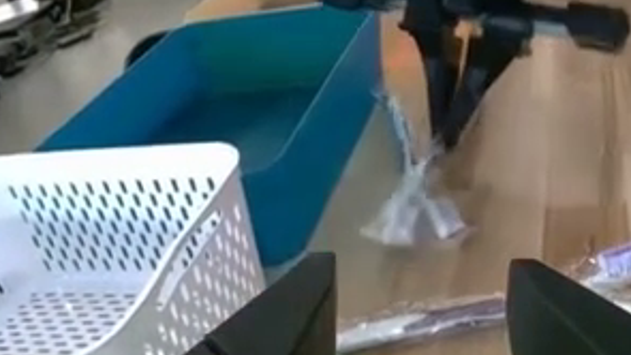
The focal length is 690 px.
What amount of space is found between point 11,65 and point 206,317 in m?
3.972

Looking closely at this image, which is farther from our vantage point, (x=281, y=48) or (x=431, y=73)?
(x=281, y=48)

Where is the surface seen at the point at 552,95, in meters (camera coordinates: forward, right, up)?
(0.490, 0.172, 0.060)

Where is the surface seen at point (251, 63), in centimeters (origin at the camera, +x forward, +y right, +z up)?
(61.0, -5.5, 10.0)

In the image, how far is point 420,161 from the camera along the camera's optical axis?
452 millimetres

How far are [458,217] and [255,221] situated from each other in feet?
0.373

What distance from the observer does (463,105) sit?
0.420 meters

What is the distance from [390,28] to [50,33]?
3797mm

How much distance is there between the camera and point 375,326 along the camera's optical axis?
33.0 centimetres

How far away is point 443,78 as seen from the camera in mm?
417

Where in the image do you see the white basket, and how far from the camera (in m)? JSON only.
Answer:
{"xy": [39, 270], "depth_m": 0.438}

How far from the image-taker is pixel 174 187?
37.2cm

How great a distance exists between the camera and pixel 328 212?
436 millimetres

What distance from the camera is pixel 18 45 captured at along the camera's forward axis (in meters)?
3.921

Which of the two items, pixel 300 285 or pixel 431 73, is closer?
pixel 300 285

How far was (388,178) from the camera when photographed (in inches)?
17.84

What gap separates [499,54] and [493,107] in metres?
0.102

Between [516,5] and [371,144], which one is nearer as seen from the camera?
[516,5]
